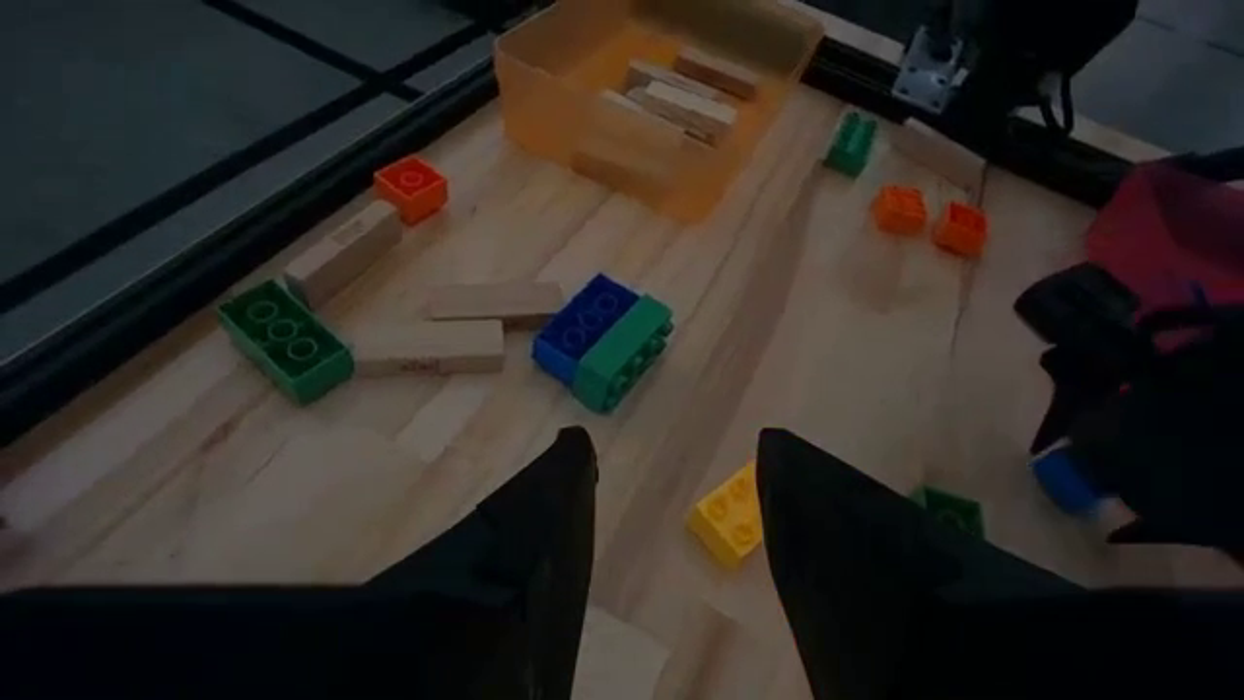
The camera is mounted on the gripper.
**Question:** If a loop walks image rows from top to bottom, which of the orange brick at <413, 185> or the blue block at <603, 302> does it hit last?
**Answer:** the blue block

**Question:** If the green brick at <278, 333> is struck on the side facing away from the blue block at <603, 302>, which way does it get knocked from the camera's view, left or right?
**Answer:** right

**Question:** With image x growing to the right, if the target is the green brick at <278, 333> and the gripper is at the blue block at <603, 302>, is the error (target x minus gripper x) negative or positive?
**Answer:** negative

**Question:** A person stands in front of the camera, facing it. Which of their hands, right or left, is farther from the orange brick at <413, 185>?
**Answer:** left

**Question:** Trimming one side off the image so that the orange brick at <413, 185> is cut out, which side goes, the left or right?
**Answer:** left

